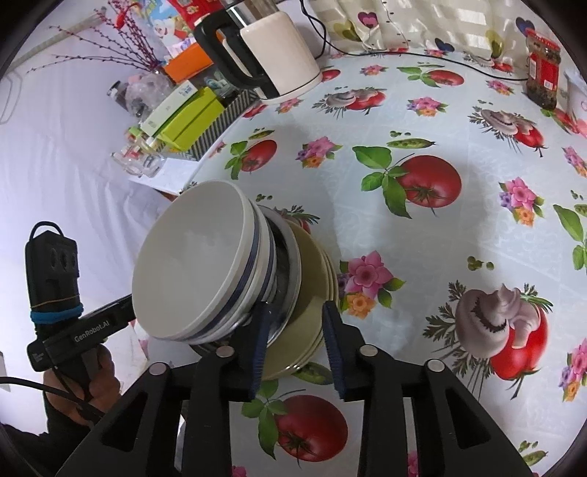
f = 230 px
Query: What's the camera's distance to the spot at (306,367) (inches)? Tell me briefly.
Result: 6.7 inches.
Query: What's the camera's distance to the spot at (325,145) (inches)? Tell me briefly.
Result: 10.4 inches.
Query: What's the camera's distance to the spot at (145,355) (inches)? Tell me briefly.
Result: 10.7 inches.
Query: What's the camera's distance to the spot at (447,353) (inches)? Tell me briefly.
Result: 4.9 inches.
